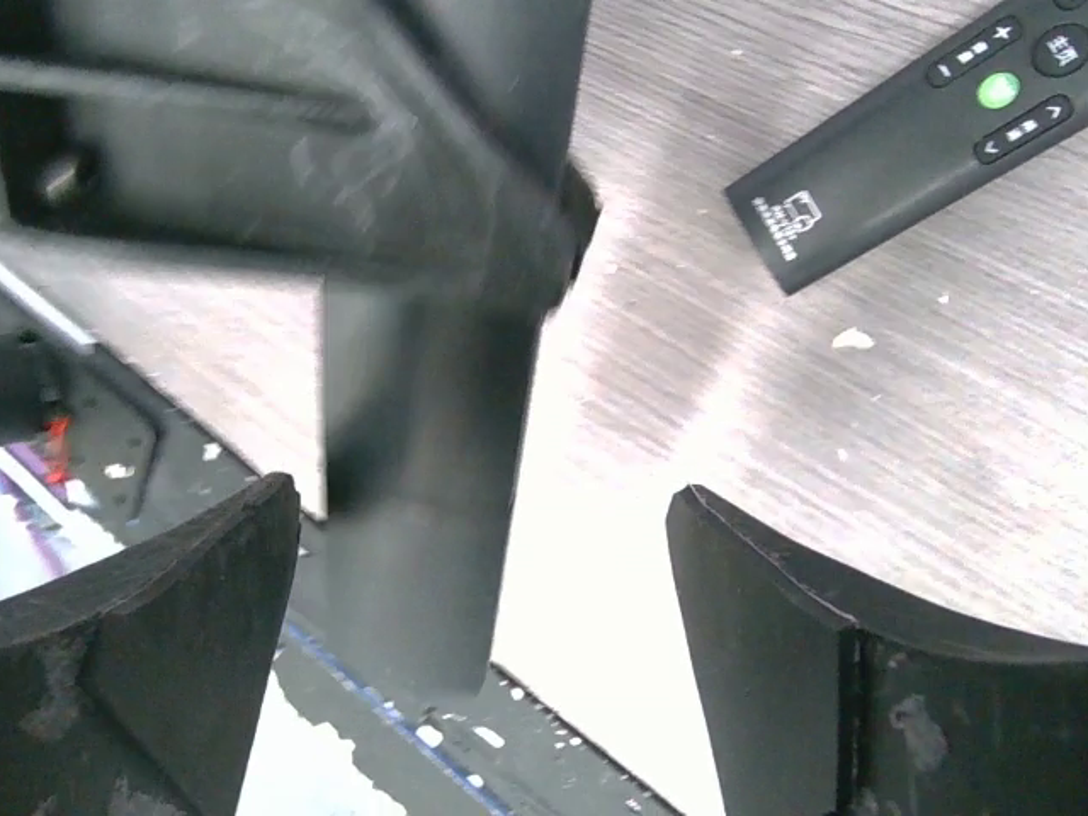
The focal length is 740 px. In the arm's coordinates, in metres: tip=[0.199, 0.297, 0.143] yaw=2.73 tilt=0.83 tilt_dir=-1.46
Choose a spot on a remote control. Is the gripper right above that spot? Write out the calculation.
Remote control: at (1056, 60)
Going straight down, the gripper lands at: (482, 493)
Gap right in the picture ≈ 0.101 m
Gap up in the picture ≈ 0.099 m
Picture right, in the arm's axes = (cos(yaw), sin(yaw)) = (cos(2.73), sin(2.73)) = (-0.916, 0.400)
Picture up, in the arm's axes = (-sin(yaw), cos(yaw)) = (-0.400, -0.916)
Move = gap right × picture right + gap up × picture up = 0.101 × (-0.916, 0.400) + 0.099 × (-0.400, -0.916) = (-0.132, -0.050) m
Target = tip + move = (0.199, 0.297) + (-0.132, -0.050) = (0.067, 0.247) m
Distance to move = √((-0.132)² + (-0.050)²) = 0.141 m
Lined up (within 0.02 m)? 0.141 ≥ 0.02, so no
